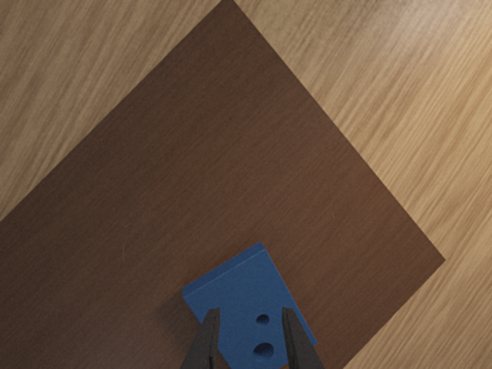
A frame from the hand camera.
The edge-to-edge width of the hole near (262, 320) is 1 centimeter.
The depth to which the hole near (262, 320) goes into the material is 1 centimeter.
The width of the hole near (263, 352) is 2 centimeters.
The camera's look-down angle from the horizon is 74°.
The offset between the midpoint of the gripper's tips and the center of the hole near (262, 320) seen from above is 9 centimeters.
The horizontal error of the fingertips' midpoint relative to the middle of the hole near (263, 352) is 12 centimeters.
